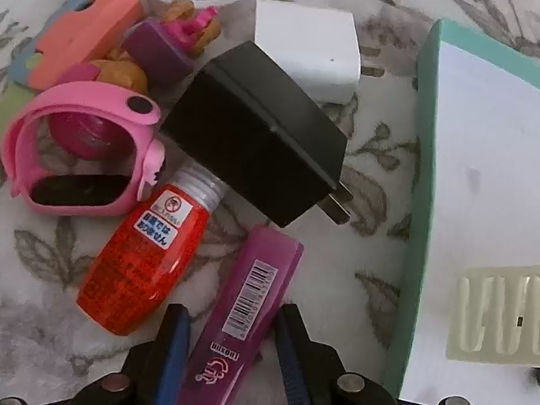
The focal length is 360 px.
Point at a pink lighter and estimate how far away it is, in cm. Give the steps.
Pixel: (233, 334)
Edge pixels: (205, 324), (257, 349)
Apparent size = √((257 − 205)² + (349 − 324)²) = 58 px
Physical size ≈ 1.9 cm
Distance from the camera = focal length × physical size / apparent size = 360 × 1.9 / 58 = 11.8 cm
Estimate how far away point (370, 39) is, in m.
0.154
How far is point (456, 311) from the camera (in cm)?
9.6
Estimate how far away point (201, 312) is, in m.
0.125
